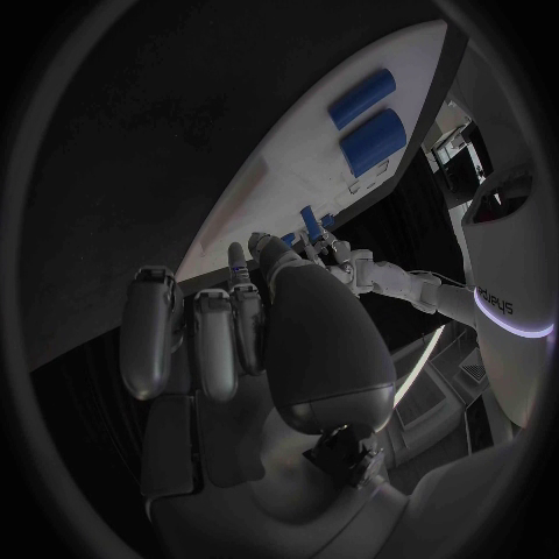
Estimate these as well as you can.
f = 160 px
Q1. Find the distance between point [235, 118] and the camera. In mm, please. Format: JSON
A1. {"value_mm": 66}

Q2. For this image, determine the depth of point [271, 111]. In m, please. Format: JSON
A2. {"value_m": 0.071}

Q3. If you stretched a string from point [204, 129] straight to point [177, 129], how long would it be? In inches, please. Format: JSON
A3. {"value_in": 0.6}

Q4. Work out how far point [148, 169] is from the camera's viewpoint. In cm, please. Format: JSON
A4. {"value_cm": 6.1}

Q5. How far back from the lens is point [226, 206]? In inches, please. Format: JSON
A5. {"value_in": 4.7}

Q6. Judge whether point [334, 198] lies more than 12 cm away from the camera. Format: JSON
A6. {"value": true}

